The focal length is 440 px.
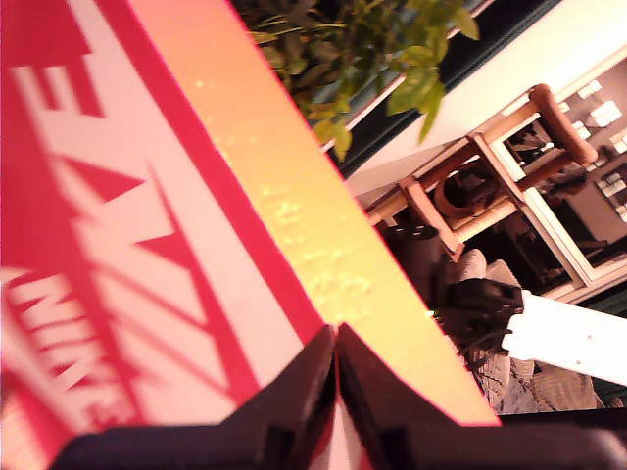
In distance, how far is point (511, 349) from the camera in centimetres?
43.8

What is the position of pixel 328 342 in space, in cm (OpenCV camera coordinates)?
(0.1, 2.6, 11.6)

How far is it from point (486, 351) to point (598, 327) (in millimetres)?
103

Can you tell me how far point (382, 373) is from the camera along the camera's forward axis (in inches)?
3.86

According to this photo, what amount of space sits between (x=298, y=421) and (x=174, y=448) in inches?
1.16

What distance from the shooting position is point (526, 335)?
0.433 meters

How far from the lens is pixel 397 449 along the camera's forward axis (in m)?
0.062

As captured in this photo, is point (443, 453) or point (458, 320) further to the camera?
point (458, 320)

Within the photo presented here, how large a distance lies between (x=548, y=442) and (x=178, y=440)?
4.6cm

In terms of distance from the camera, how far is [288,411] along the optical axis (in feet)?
0.273

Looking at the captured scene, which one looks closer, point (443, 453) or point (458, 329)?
point (443, 453)

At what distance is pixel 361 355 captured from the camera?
0.352 ft

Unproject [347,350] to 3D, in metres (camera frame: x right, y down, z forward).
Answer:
(0.006, 0.027, 0.111)

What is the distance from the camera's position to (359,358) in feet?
0.348

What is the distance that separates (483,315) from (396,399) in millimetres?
383

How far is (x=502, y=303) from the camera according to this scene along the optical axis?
43.1 centimetres

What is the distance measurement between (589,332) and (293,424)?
432 mm

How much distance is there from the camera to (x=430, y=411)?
0.083 m

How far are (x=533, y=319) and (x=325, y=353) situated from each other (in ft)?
1.254

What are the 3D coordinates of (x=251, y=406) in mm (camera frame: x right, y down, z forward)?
(-14, 31, 85)
